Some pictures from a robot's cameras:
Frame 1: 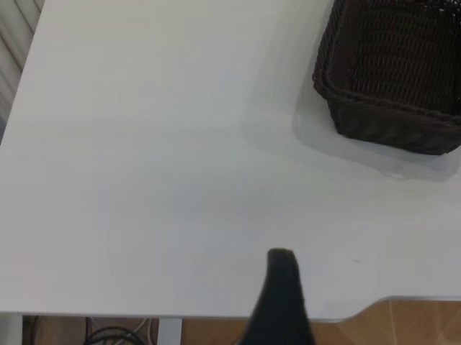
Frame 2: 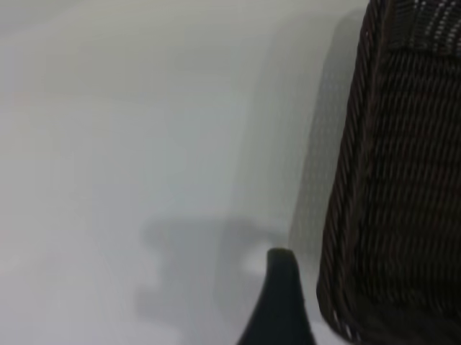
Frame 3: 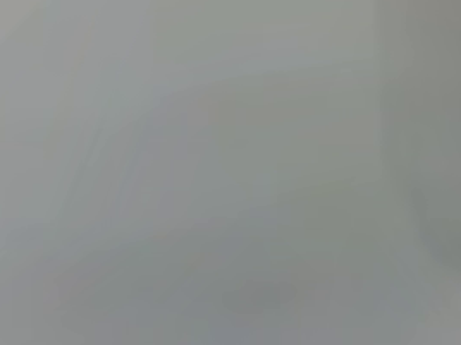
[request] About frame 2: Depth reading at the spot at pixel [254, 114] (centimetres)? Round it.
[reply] 44cm or so.
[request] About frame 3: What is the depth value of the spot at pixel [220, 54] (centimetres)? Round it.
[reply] I'd estimate 57cm.
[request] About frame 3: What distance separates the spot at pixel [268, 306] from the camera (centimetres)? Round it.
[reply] Estimated at 50cm.
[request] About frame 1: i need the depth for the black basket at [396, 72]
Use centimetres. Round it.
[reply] About 59cm.
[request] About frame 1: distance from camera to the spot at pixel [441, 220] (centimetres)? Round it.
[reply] The depth is 50cm.
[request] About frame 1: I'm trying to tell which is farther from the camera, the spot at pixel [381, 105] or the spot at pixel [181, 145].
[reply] The more distant is the spot at pixel [181, 145].
